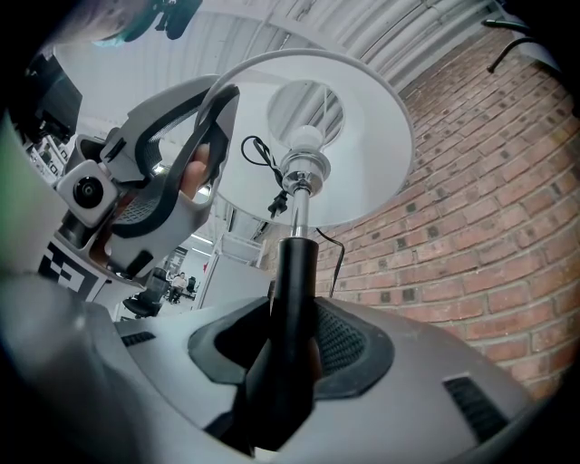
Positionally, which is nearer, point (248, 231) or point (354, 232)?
point (354, 232)

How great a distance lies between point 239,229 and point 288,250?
10.847ft

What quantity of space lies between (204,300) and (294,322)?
44.10 inches

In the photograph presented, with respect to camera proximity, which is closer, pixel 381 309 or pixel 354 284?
pixel 381 309

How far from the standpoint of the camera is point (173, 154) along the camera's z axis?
1580 millimetres

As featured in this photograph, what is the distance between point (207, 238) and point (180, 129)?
3.753m

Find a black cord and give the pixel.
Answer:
(259,156)

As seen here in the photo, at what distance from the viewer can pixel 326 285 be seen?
0.659 m

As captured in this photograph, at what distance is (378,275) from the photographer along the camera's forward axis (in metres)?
0.439

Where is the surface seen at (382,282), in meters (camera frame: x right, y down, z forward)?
(0.322, 0.182, 0.412)

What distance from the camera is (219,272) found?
1.001 metres

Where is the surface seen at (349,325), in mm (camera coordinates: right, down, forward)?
(31, 50, 60)

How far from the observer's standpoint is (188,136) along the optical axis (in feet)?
4.938

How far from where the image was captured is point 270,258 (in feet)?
5.423

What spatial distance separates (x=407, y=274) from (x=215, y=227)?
15.117ft

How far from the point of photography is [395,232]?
0.437 metres

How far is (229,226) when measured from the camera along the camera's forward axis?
3.060 meters

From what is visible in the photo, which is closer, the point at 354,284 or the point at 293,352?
the point at 293,352
